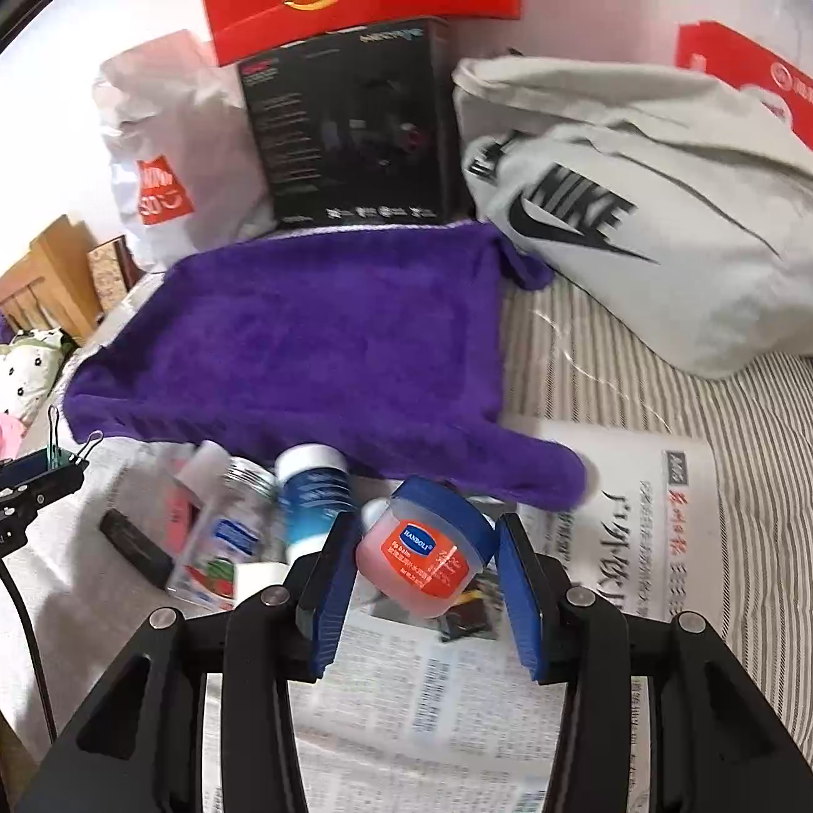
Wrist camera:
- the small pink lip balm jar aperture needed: 3.2 cm
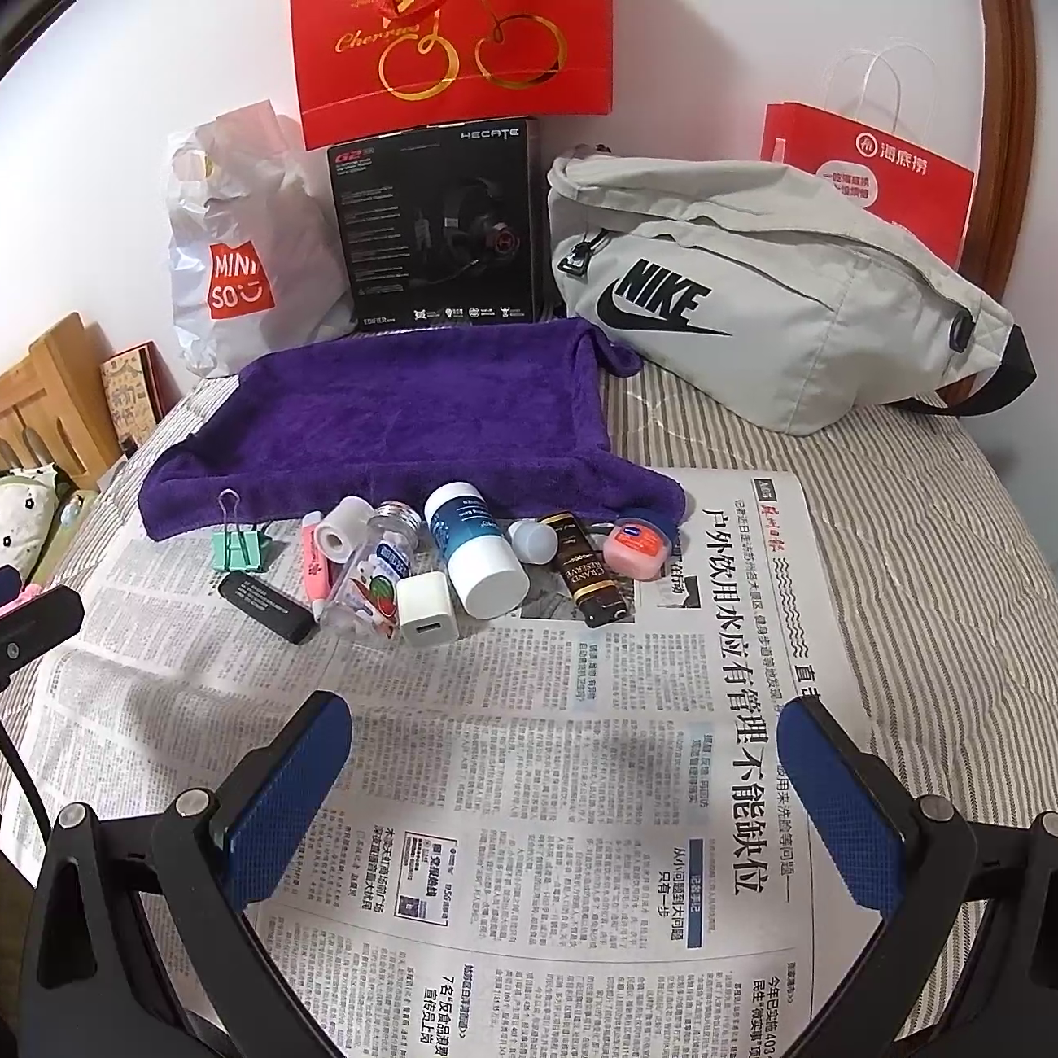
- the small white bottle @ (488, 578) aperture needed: 3.2 cm
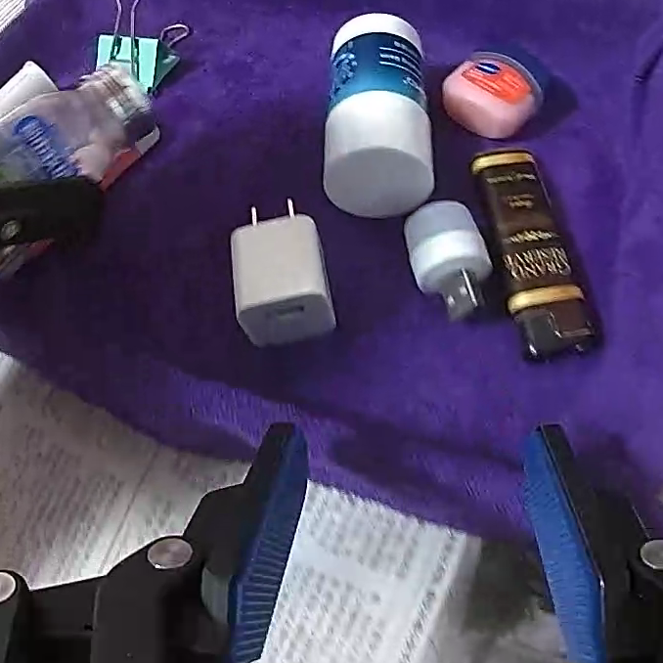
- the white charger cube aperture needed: 2.7 cm
